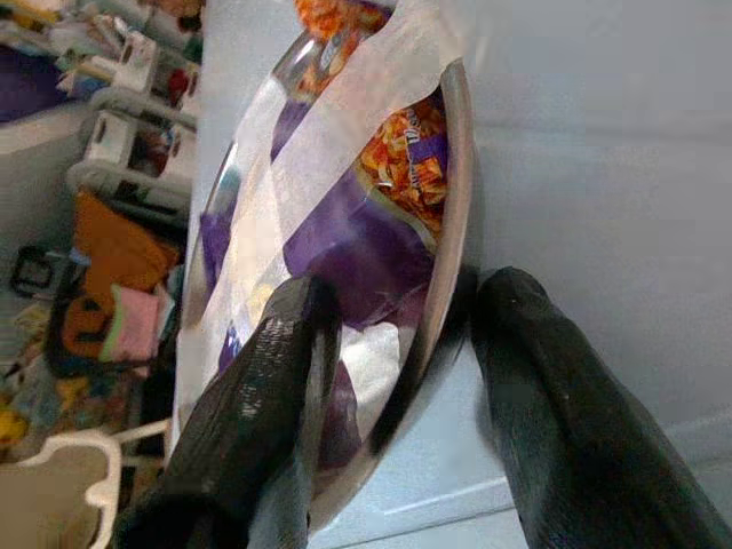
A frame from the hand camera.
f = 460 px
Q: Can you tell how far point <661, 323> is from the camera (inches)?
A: It's about 3 inches away.
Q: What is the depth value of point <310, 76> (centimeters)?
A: I'd say 17 centimeters.
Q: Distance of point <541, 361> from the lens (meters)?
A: Somewhere near 0.07 meters.
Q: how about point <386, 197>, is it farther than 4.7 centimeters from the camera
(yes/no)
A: Yes.
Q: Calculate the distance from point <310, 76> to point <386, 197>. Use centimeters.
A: It comes to 8 centimeters.
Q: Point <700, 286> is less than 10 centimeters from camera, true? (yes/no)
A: Yes.
